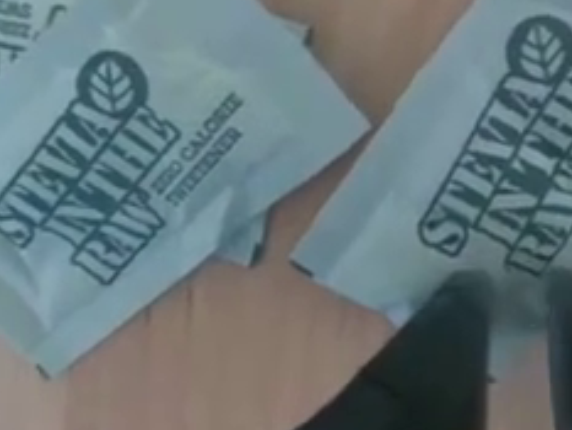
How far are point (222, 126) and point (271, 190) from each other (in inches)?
0.41

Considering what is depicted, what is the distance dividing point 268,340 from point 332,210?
2.2 centimetres

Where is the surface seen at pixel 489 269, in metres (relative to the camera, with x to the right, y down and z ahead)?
(0.028, 0.007, 0.107)

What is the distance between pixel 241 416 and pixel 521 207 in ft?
0.168

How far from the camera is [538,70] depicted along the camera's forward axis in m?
0.098

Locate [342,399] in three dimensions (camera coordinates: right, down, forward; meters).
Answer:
(0.005, 0.017, 0.074)

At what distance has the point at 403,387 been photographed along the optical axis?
0.249ft

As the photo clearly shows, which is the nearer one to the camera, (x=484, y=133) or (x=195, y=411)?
(x=484, y=133)

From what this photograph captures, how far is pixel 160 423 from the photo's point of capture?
0.408 feet

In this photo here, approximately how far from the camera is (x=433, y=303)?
100 millimetres

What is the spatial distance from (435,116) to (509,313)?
0.029 m

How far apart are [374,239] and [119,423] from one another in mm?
48

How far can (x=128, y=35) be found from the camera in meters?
0.107

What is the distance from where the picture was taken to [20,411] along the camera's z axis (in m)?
0.128

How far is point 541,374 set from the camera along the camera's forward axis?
4.34 inches

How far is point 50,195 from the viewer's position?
0.381ft

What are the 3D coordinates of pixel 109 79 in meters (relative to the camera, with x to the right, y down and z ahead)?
(-0.022, -0.018, 0.110)

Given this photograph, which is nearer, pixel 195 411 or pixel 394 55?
pixel 394 55

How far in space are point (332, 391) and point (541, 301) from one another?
0.033 m

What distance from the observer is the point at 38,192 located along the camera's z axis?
11.6 cm
